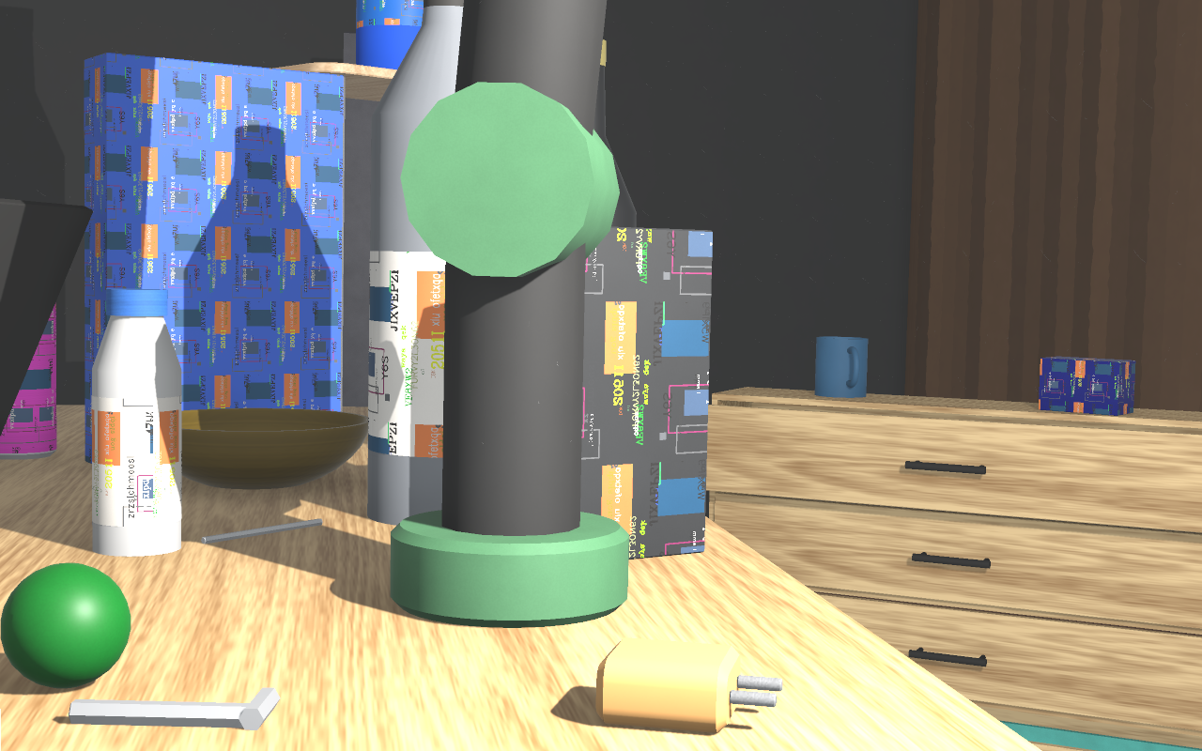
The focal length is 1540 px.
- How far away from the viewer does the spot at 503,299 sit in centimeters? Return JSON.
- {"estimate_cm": 64.2}
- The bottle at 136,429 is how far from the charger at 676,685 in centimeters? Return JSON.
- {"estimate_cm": 37.9}
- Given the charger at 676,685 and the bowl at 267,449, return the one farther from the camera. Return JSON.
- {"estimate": "bowl"}
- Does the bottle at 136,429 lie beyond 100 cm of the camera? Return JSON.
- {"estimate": false}
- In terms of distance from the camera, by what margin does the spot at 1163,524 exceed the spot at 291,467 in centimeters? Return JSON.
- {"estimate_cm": 107.4}
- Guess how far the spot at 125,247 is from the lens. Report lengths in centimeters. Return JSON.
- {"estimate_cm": 106.8}
